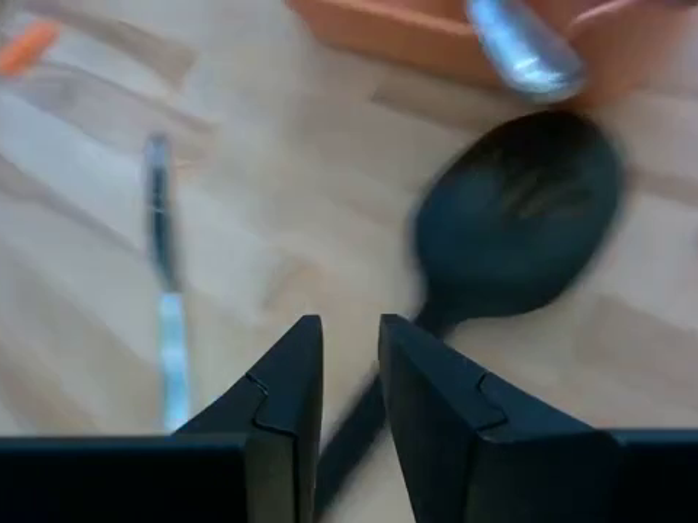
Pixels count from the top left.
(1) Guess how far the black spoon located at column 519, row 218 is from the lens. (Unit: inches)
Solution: By my estimate, the black spoon located at column 519, row 218 is 7.1 inches from the camera.
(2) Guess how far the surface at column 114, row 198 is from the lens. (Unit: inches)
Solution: By my estimate, the surface at column 114, row 198 is 11.4 inches from the camera.
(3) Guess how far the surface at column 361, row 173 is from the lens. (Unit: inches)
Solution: By my estimate, the surface at column 361, row 173 is 9.4 inches from the camera.
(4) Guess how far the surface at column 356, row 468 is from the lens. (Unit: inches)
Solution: By my estimate, the surface at column 356, row 468 is 7.8 inches from the camera.
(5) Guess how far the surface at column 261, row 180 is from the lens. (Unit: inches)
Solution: By my estimate, the surface at column 261, row 180 is 10.1 inches from the camera.
